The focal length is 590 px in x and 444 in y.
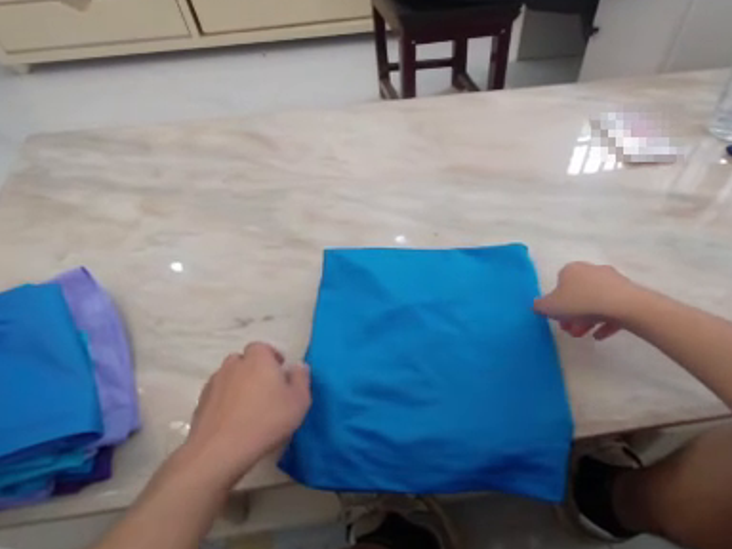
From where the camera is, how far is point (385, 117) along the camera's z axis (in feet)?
2.929

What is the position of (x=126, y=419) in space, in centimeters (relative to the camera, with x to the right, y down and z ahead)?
(-20.3, 16.3, 54.1)

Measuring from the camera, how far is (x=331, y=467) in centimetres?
48.5

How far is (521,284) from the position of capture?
0.614 meters

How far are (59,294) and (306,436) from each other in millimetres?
300

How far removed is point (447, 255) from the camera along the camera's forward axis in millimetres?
640

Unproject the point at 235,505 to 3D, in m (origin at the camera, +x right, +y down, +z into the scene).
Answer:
(-0.165, 0.389, 0.815)

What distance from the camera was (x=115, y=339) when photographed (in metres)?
0.598

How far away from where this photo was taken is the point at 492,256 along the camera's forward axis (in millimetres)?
645

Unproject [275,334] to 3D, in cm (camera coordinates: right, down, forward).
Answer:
(-8.9, 7.8, 61.2)

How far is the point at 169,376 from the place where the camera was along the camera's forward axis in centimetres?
58.6

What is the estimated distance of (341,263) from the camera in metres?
0.622

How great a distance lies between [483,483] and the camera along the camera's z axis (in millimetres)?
485

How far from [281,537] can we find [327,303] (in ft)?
1.635
